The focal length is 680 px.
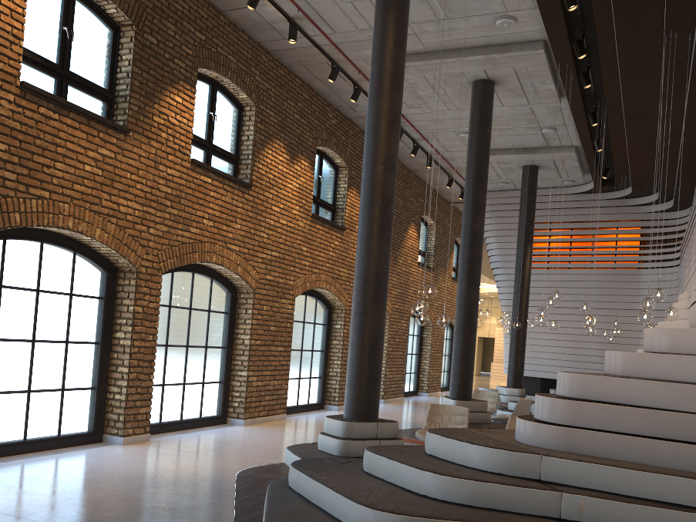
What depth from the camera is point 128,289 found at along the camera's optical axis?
8.57 metres

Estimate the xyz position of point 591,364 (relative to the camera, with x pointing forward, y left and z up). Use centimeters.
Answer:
(1799, -647, -275)

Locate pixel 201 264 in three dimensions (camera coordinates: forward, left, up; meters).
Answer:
(10.34, 2.23, -0.06)

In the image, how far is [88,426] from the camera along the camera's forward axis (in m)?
8.29

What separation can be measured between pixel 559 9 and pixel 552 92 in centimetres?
303

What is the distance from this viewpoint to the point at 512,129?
1446 centimetres

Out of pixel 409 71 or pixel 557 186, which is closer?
pixel 409 71

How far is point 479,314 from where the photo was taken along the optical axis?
12.6 m

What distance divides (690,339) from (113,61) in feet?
23.6

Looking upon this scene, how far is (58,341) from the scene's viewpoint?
309 inches

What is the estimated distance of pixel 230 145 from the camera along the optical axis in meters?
11.0

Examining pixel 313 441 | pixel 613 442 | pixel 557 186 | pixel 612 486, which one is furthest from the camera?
pixel 557 186

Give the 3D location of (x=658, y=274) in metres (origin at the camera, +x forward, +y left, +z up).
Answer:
(17.24, -7.80, -0.34)

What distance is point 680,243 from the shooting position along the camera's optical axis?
16.8 meters

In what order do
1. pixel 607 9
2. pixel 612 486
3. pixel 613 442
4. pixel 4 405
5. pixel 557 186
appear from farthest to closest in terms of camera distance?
1. pixel 557 186
2. pixel 607 9
3. pixel 4 405
4. pixel 613 442
5. pixel 612 486

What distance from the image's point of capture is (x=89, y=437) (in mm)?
8232

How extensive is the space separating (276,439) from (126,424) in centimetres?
232

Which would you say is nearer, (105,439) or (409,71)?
(105,439)

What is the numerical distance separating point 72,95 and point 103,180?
3.30 ft

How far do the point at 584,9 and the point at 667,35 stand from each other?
1.12 m

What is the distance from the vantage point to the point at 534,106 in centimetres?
1263

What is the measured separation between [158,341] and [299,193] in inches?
167

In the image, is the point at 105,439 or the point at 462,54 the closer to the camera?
the point at 105,439
